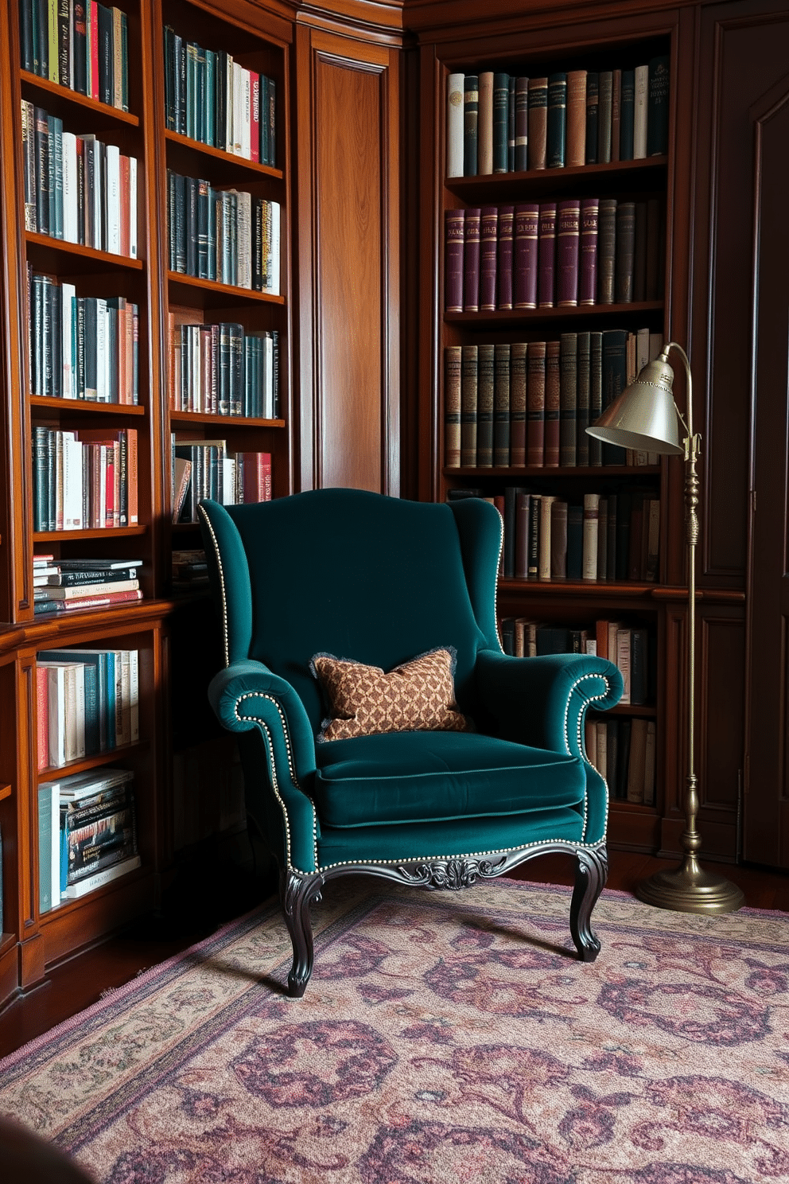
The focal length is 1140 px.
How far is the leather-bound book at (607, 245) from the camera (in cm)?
358.6
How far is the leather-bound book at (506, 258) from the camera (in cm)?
371.5
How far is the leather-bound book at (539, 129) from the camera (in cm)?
362.1
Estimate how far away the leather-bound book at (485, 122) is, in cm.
369.5
